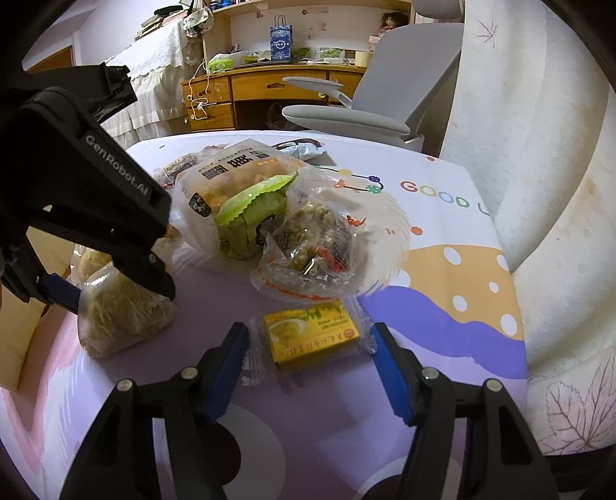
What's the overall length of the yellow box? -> Judging from the image, the yellow box is about 4.2 centimeters long.
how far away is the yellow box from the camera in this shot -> The camera depth at the yellow box is 10.6 centimeters.
